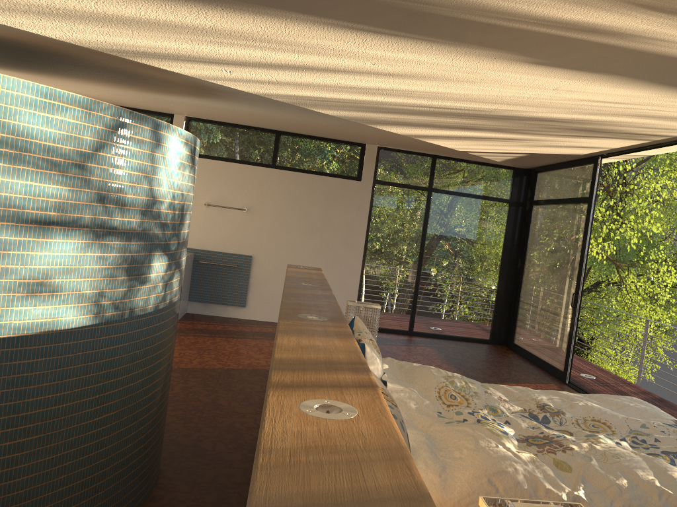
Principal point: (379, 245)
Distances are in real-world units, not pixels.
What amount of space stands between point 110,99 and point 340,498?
5.75 meters

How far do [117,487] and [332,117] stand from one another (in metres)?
2.26

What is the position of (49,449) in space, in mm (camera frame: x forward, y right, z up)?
(2063, -1164, -725)

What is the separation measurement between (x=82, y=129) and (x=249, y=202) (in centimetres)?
552

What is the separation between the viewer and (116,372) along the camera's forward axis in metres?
2.30

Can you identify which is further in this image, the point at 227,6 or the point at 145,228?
the point at 145,228

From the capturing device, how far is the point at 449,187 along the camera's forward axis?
797 centimetres

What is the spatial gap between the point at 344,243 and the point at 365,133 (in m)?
3.03

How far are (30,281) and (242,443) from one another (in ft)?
6.52

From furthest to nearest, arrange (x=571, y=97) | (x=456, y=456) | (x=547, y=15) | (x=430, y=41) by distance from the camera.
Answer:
(x=571, y=97) > (x=456, y=456) > (x=430, y=41) > (x=547, y=15)

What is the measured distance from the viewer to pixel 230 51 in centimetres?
199

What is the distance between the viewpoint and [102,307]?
2.18m

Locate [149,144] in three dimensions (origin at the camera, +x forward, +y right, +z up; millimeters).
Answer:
(2310, -908, 398)

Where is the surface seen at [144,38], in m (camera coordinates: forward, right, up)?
(1.84, -0.74, 0.65)

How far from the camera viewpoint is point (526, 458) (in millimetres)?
2217

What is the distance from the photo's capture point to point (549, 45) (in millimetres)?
2007

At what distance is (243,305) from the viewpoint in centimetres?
753

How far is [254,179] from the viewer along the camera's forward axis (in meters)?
7.49

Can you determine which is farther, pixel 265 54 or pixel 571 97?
pixel 571 97

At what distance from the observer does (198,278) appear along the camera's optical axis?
7430mm

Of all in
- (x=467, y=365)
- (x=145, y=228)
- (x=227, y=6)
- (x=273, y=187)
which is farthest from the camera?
(x=273, y=187)

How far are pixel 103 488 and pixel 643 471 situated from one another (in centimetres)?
213

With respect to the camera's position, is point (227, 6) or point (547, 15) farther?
point (547, 15)
